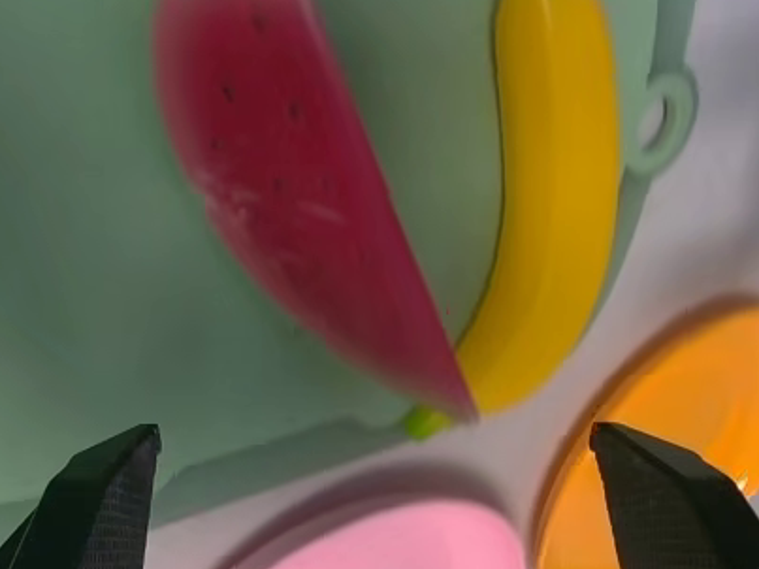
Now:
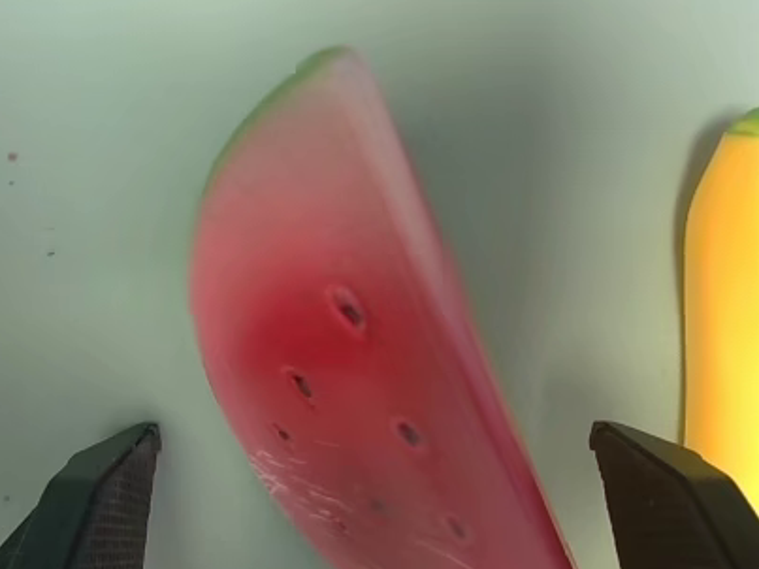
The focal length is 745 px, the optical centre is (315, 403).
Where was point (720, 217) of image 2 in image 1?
[520, 27]
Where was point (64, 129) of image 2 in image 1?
out of view
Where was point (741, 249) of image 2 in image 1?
[535, 52]
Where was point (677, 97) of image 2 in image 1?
out of view
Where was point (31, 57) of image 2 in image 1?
out of view
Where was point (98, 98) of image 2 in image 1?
out of view
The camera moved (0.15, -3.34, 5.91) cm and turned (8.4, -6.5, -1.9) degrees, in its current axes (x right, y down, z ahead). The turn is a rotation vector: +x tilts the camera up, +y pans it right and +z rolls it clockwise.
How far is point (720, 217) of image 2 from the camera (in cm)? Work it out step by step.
Match in image 1: (520, 27)
Lens distortion: small
Corrected for the turn = (520, 27) rotated by (-8.4, 6.5, 1.9) degrees = (609, 152)
Shift in x = 609 - 720 = -111 px
Pixels from centre = 609 - 315 = 294 px
Depth = (focal length · move right - pixels from centre · move ahead) / shift = (745 · 0.15 - 294 · 5.91) / (-111) = (111.75 - 1737.54) / (-111) = -1625.79 / (-111) = 14.6 cm
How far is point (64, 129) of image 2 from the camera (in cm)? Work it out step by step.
Match in image 1: out of view, so can't triangulate
Depth ≈ 10.4 cm
